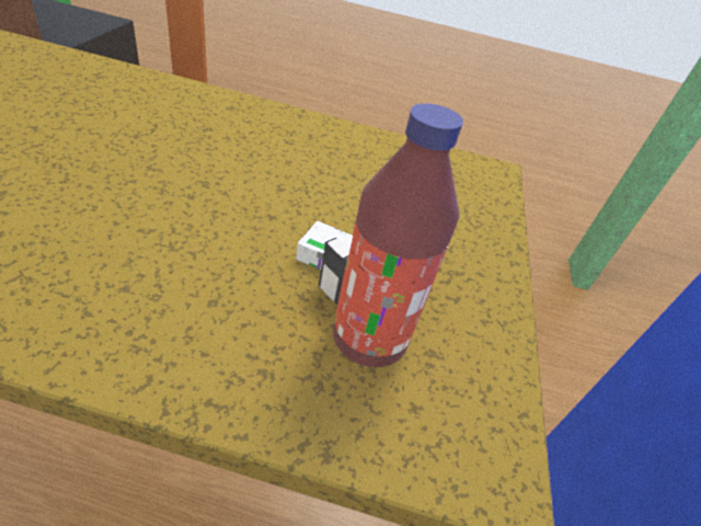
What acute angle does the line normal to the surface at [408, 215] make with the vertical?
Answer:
64 deg.
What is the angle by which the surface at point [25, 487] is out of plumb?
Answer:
90 deg.
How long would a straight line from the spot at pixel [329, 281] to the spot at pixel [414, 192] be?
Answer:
15.7 cm.
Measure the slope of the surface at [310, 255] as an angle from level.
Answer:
89 deg.
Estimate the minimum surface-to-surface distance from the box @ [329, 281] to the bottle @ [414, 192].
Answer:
0.6 cm.
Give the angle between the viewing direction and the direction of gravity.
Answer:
48 deg.
